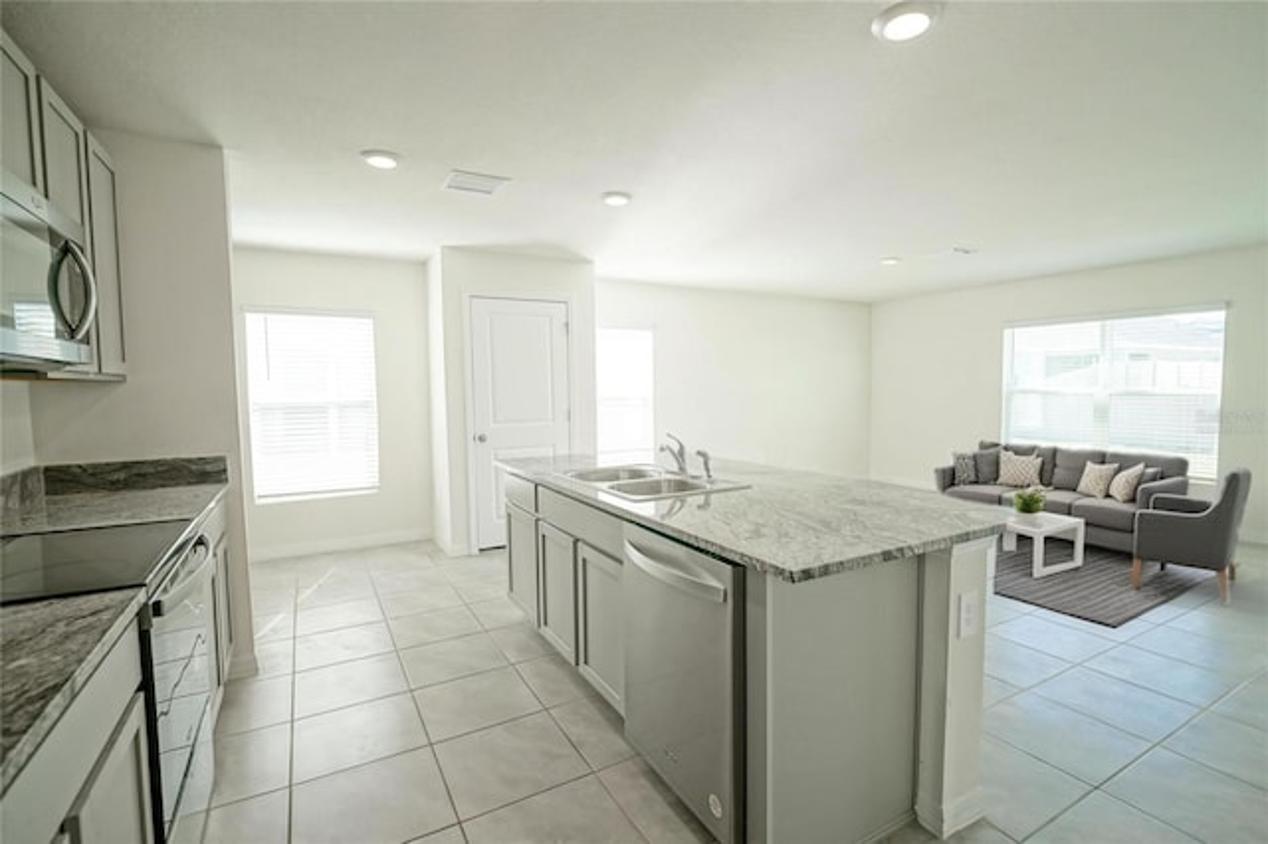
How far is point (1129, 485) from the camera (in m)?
4.64
